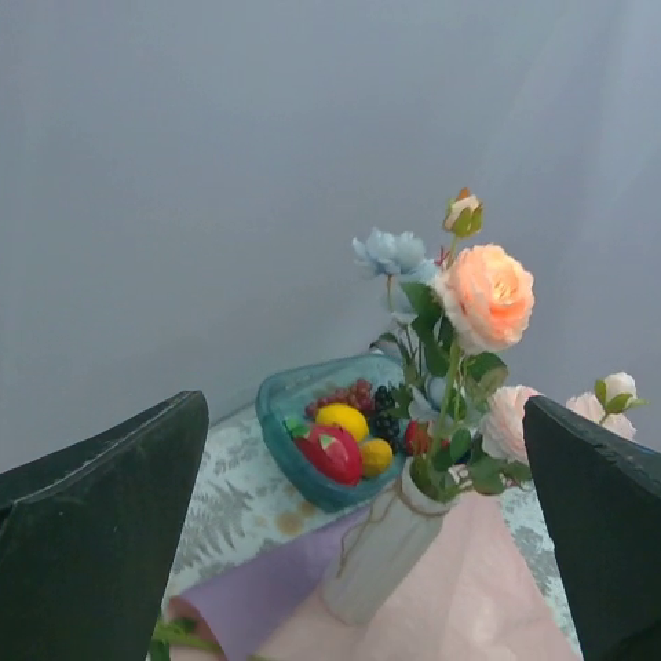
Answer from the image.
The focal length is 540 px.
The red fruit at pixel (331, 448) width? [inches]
It measures about 4.0 in.
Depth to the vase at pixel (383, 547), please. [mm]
Its depth is about 602 mm.
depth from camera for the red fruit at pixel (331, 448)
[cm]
Its depth is about 77.1 cm.
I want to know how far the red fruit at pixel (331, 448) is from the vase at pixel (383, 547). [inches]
7.8 in
